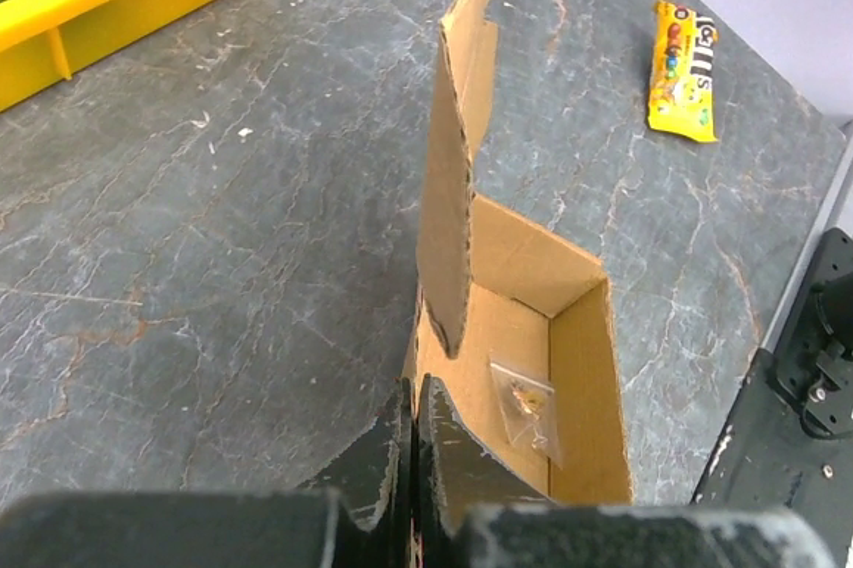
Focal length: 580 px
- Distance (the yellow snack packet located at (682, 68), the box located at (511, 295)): 11.2 inches
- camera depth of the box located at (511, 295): 14.0 inches
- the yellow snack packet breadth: 1.9 inches
